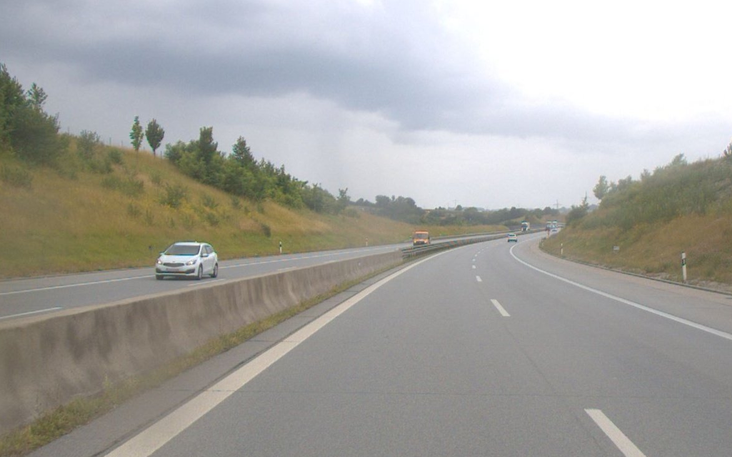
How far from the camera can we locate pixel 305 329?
56.8ft

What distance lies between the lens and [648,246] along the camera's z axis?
60582 millimetres

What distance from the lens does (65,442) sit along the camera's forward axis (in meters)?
7.80

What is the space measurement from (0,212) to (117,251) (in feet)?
28.2

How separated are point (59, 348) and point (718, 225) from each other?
155ft

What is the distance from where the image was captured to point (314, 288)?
87.1 ft

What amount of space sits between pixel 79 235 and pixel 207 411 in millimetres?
51889

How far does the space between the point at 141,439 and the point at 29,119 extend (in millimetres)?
75445

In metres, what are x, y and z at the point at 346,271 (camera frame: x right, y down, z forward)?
(-0.66, 1.43, 35.29)

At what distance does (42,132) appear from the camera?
7841 cm

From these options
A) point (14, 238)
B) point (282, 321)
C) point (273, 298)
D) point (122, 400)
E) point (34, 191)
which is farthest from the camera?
point (34, 191)

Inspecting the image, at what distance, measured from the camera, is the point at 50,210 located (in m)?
61.7

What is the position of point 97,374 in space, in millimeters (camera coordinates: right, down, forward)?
(-2559, 1338, 9954)

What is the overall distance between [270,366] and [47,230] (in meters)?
45.2

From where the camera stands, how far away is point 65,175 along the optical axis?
80.3 m

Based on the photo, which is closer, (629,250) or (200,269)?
(200,269)

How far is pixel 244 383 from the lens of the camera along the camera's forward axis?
1094 centimetres

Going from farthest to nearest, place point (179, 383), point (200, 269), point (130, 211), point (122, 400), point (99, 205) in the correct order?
point (130, 211), point (99, 205), point (200, 269), point (179, 383), point (122, 400)

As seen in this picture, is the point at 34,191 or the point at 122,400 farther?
the point at 34,191

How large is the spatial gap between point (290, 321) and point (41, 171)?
6275cm

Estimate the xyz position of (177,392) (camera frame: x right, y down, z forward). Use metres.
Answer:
(-1.87, 1.56, 10.26)

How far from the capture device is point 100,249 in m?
58.0
